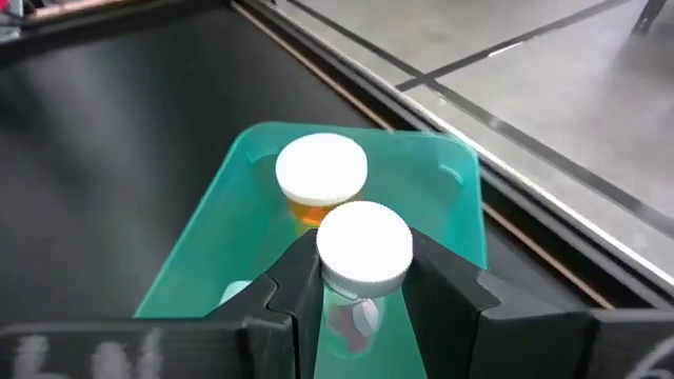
Rebuilding this photo as paper cutout layers, should the white-capped medicine bottle seen at (362, 247) be placed in front of the white cap seen at (320, 173)?
Answer: Yes.
Assuming they are the same real size, which would fill more of this camera's frame, the white cap seen at (320, 173) or the white-capped medicine bottle seen at (362, 247)?
Answer: The white-capped medicine bottle.
